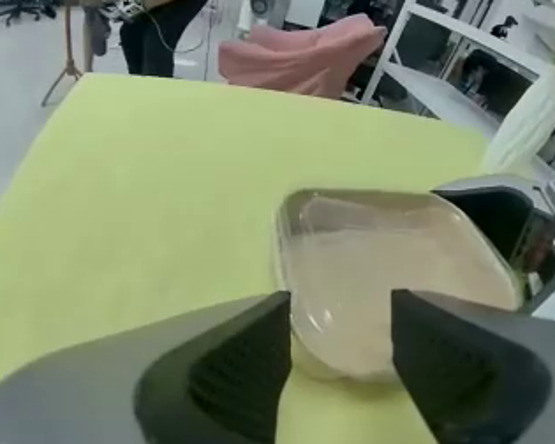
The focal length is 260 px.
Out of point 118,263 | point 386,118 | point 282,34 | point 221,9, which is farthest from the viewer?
point 221,9

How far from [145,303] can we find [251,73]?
116.9 cm

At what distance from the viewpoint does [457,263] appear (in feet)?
0.587

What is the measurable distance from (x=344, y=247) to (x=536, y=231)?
0.565ft

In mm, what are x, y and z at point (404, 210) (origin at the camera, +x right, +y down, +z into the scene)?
(103, -7, 203)

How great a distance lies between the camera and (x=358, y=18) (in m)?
1.180

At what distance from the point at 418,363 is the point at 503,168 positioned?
15.87 inches

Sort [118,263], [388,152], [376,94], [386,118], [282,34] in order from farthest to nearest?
[376,94] > [282,34] > [386,118] > [388,152] > [118,263]

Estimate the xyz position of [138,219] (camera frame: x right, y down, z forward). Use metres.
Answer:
(-0.100, 0.001, 0.190)

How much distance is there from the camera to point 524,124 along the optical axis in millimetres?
263

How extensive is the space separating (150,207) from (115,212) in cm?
2.6

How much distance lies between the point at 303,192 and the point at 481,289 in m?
0.147

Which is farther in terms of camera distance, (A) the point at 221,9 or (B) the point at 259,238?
(A) the point at 221,9

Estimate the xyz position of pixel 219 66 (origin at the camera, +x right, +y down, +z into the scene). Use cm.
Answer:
(-28.8, -68.5, 107.8)

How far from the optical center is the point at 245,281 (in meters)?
0.181

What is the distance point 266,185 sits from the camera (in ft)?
0.788

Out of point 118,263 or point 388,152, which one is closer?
point 118,263

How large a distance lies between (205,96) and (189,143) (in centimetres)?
9.6

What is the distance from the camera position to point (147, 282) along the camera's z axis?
16.5 cm

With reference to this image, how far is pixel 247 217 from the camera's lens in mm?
214

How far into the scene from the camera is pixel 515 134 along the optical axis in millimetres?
280

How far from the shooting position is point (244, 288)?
0.178 metres

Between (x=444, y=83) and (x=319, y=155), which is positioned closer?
(x=319, y=155)
